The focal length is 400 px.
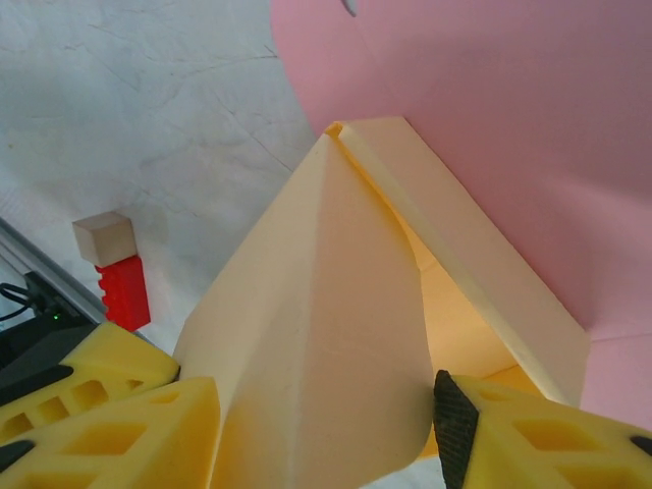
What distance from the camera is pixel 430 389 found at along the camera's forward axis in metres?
0.098

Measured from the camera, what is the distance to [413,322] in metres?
0.106

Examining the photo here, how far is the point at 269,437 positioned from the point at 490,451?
0.040 m

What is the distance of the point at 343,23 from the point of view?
15.1 cm

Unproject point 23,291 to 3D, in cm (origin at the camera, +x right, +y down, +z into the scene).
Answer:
(-35.8, 5.5, 47.7)

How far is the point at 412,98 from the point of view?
146 millimetres

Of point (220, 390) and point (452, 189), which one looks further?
point (452, 189)

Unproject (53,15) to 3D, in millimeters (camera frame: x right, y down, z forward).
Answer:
(-180, -155, 267)

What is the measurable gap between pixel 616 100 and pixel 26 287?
23.84 inches

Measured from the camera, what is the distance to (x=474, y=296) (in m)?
0.111

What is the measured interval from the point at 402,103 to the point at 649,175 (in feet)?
0.262

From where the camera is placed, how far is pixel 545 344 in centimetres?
11.5

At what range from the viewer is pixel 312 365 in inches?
3.18

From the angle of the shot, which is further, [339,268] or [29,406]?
[29,406]

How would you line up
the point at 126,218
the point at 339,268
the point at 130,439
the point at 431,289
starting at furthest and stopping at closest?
the point at 126,218 → the point at 431,289 → the point at 339,268 → the point at 130,439

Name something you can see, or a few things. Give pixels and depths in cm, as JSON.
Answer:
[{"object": "paper box", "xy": [326, 336], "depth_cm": 8.6}, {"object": "pink mat", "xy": [489, 122], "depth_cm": 13.4}, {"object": "red block", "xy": [124, 290], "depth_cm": 31.2}]

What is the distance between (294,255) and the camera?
105mm

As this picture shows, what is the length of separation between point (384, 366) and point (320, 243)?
0.033 meters
